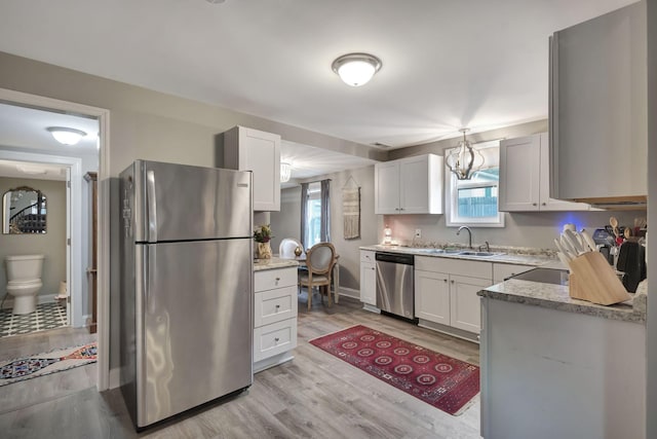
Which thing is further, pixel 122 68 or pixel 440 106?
pixel 440 106

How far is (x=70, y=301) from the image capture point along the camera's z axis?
156 inches

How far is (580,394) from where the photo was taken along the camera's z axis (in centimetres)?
127

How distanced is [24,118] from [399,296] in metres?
4.38

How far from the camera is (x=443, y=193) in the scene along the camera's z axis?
4.30 meters

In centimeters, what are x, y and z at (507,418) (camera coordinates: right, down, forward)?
(84, 93, 146)

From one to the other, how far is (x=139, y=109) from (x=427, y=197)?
3.34 m

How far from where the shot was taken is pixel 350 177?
5.55m

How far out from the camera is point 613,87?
1174 mm

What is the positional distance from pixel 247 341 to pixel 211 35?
212 cm

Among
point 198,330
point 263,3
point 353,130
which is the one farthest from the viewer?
point 353,130

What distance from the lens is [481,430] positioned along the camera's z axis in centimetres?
156

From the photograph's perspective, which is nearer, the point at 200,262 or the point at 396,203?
the point at 200,262

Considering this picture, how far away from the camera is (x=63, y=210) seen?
17.6ft

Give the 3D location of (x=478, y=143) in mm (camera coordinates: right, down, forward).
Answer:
(1910, -965, 3965)

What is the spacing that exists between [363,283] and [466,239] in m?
1.53

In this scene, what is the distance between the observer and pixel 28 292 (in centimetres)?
454

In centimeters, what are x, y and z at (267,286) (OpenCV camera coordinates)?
(-54, 59, 276)

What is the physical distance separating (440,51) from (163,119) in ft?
7.52

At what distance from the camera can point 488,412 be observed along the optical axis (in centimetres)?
153

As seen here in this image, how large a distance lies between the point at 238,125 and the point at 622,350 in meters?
3.11

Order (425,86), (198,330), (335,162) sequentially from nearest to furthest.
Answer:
1. (198,330)
2. (425,86)
3. (335,162)
